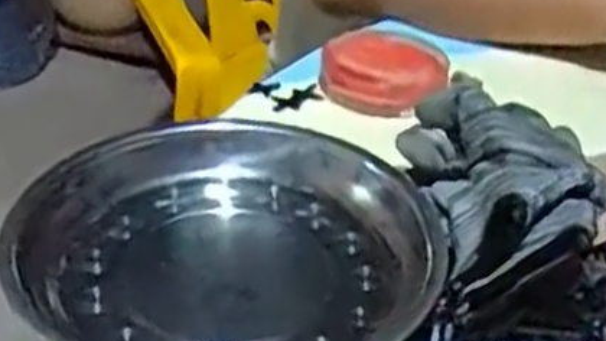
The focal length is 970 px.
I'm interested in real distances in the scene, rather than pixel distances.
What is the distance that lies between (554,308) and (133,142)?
21.7 centimetres

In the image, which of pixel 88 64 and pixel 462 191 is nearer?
pixel 462 191

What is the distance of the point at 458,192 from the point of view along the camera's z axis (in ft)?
1.49

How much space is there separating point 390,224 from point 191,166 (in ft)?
0.37

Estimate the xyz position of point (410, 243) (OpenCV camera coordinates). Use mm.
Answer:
(48, 32, 429)

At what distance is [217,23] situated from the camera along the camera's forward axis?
1.57 metres

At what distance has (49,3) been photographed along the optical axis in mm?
2386

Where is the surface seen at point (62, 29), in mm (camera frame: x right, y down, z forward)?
(-604, -354, 2471)

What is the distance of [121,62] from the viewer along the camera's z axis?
2597mm

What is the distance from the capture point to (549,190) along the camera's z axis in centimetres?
38.6

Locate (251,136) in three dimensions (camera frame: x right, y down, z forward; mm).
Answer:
(-26, -17, 497)

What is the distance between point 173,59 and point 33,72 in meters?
1.51

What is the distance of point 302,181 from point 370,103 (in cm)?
13.6

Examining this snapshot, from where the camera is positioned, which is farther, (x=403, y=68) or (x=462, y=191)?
(x=403, y=68)

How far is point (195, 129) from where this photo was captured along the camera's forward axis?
495 mm

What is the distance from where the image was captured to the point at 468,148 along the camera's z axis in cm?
45.6

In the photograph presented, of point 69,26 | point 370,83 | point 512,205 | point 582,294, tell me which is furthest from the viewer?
point 69,26

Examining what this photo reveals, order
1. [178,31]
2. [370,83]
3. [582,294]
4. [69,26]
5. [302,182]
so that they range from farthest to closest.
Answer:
[69,26]
[178,31]
[370,83]
[302,182]
[582,294]

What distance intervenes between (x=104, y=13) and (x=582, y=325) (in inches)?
86.47

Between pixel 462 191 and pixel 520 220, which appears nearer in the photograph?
pixel 520 220

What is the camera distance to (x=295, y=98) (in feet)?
1.97

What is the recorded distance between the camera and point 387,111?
592mm

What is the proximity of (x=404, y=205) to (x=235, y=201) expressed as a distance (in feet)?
0.33
